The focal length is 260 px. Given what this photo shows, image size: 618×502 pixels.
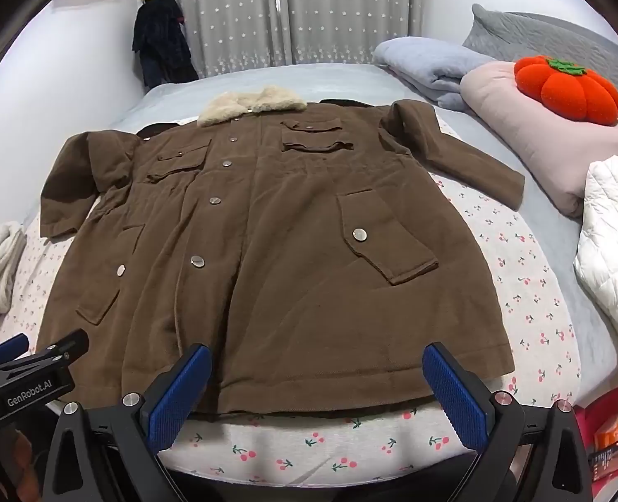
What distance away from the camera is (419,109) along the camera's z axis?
1.298 ft

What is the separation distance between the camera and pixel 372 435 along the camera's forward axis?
0.151 metres

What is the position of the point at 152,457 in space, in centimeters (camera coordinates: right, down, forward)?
(-4.3, 5.4, 4.1)

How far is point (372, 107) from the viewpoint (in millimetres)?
493

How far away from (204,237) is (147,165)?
284mm

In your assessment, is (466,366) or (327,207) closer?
(466,366)

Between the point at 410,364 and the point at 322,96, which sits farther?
the point at 322,96

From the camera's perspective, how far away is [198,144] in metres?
0.423

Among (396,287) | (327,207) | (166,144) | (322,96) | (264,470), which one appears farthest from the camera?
(322,96)

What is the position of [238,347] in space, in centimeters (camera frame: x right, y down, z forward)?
(-5.6, 7.5, 18.6)

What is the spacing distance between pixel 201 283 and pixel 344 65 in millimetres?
1409

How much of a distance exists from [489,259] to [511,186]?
21.2 cm

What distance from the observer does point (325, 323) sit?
0.191 m

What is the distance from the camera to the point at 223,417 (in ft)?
0.525

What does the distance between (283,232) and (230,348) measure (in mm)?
124

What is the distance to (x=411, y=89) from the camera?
0.806 metres

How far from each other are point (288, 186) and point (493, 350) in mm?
274

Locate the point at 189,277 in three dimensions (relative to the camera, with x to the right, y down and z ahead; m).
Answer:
(-0.106, 0.022, 0.209)

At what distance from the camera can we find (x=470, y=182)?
36.5 centimetres

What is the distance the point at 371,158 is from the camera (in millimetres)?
373

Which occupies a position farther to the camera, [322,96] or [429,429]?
[322,96]

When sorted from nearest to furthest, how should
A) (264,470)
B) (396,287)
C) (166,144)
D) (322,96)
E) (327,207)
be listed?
(264,470)
(396,287)
(327,207)
(166,144)
(322,96)

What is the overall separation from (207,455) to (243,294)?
14.1 cm
